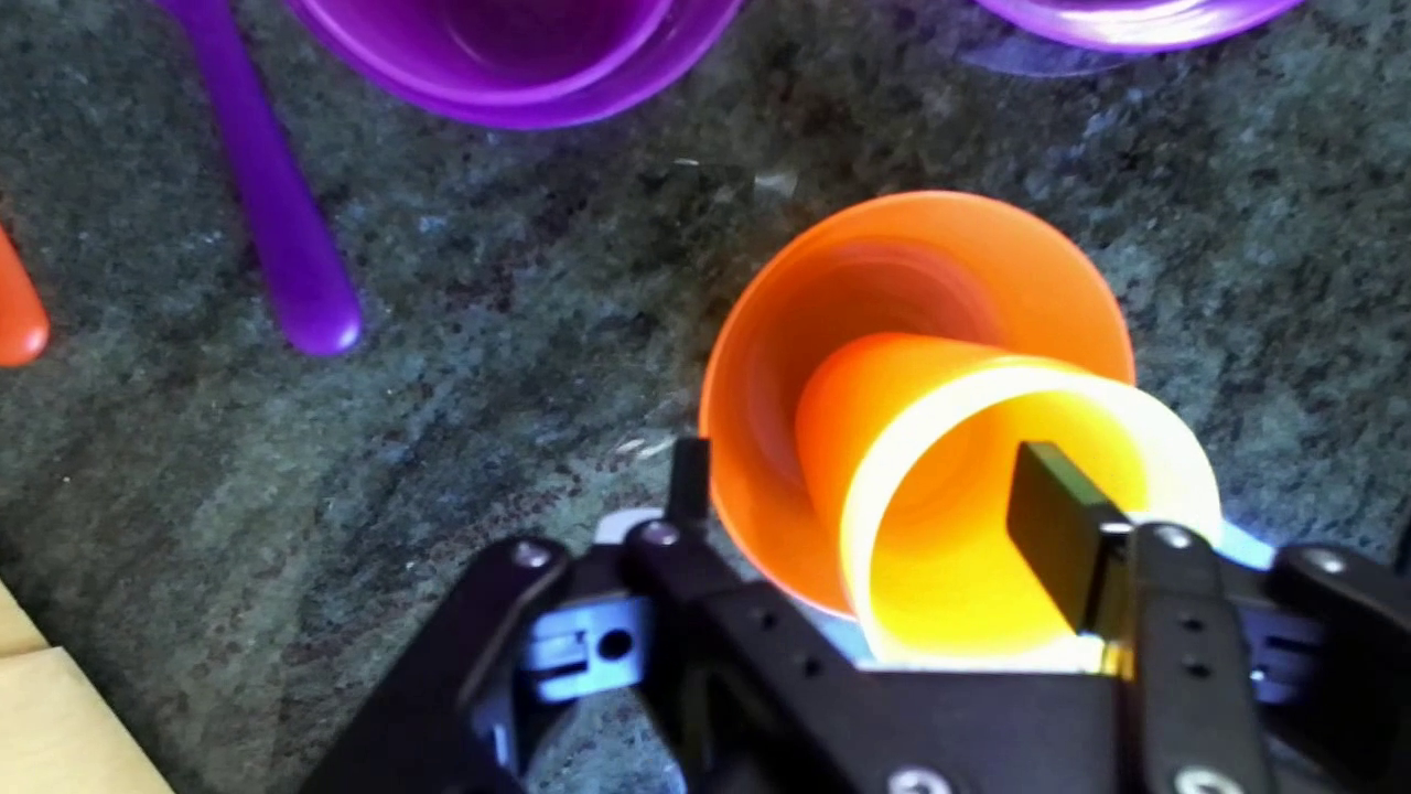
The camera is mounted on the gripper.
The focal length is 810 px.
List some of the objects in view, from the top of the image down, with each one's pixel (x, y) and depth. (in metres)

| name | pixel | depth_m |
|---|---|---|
| orange cup | [970, 268] | 0.237 |
| purple spoon | [313, 299] | 0.227 |
| orange utensil handle | [24, 324] | 0.220 |
| orange cup | [907, 444] | 0.164 |
| light wooden block | [18, 634] | 0.233 |
| light wooden block | [58, 735] | 0.228 |

